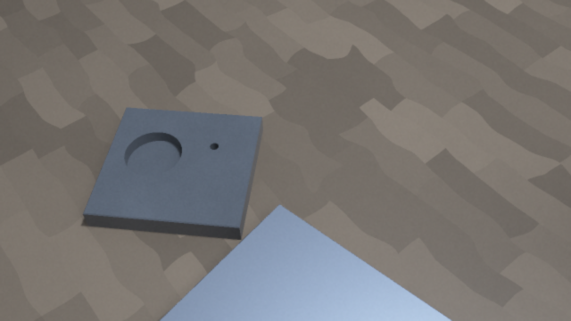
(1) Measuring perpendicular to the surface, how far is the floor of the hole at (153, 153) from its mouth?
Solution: about 0.6 cm
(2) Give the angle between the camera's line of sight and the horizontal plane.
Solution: about 50°
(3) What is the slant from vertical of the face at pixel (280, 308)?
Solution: about 90°
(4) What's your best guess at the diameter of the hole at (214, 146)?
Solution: about 0.4 cm
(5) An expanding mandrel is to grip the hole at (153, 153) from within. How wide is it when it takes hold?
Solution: about 2.8 cm
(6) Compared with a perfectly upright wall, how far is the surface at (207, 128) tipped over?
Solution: about 90°
